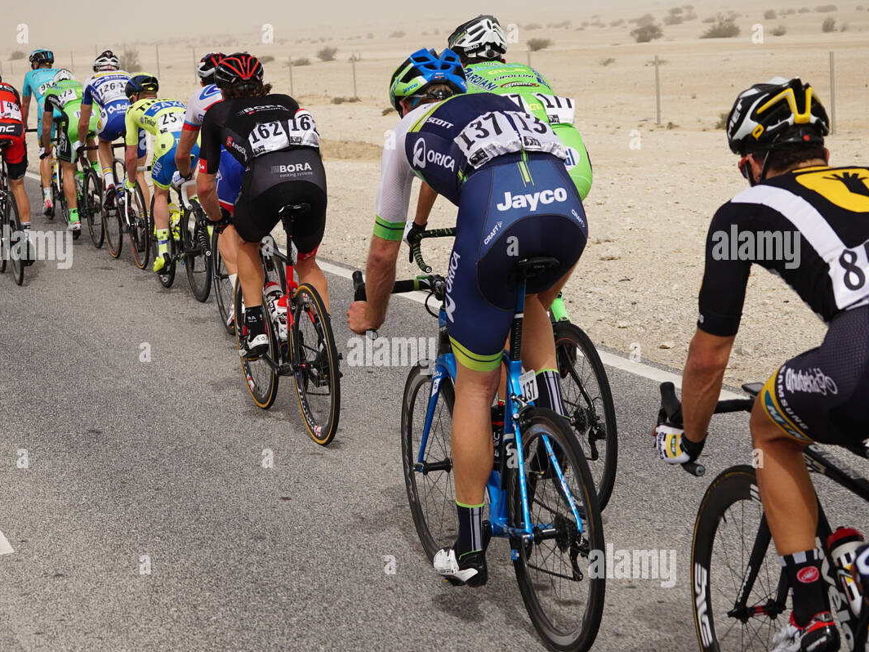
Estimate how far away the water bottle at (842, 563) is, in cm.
282.2
